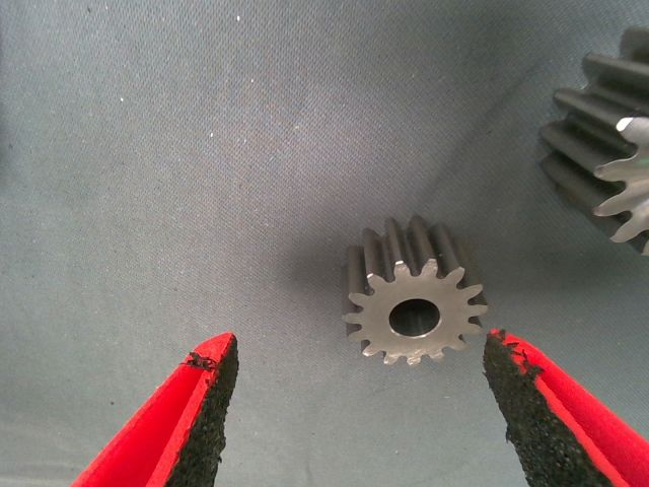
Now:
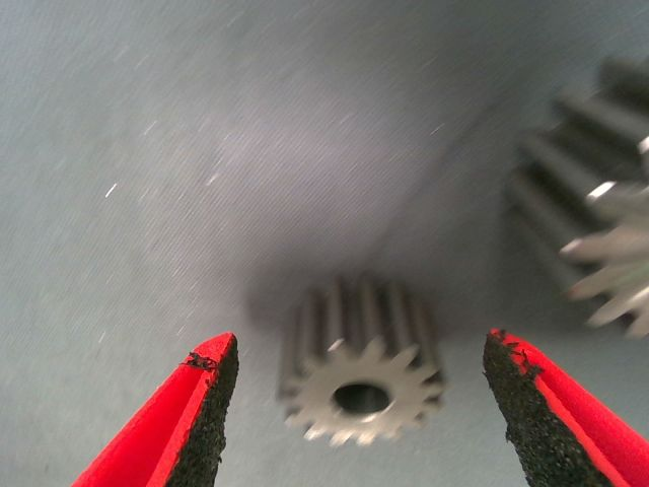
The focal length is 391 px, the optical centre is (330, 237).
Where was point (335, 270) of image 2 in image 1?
[391, 212]
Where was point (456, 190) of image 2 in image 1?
[499, 141]
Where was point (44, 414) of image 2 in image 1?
[119, 347]
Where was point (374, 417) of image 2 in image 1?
[424, 336]
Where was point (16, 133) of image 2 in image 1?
[145, 82]
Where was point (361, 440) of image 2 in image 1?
[410, 360]
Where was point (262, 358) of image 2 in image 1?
[318, 297]
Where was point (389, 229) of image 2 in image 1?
[440, 176]
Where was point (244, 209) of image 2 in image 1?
[321, 153]
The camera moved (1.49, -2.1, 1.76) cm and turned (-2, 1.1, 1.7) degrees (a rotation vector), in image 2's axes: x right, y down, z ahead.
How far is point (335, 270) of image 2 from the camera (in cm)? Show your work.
Same point in image 1: (391, 212)
Lens distortion: small
Without the rotation = (391, 212) rotated by (2, -1.1, -1.7) degrees = (383, 197)
Disparity in y = 197 − 270 = -73 px
Pixels from centre = 197 − 237 = -40 px
Depth = (focal length × move down − pixels from centre × move ahead) / disparity = (391 × (-2.1) − (-40) × 1.76) / (-73) = (-821.1 − (-70.4)) / (-73) = -750.7 / (-73) = 10.3 cm
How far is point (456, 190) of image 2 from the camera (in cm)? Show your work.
Same point in image 1: (499, 141)
Lens distortion: small
Without the rotation = (499, 141) rotated by (2, -1.1, -1.7) degrees = (489, 122)
Disparity in y = 122 − 190 = -68 px
Pixels from centre = 122 − 237 = -115 px
Depth = (focal length × move down − pixels from centre × move ahead) / disparity = (391 × (-2.1) − (-115) × 1.76) / (-68) = (-821.1 − (-202.4)) / (-68) = -618.7 / (-68) = 9.1 cm
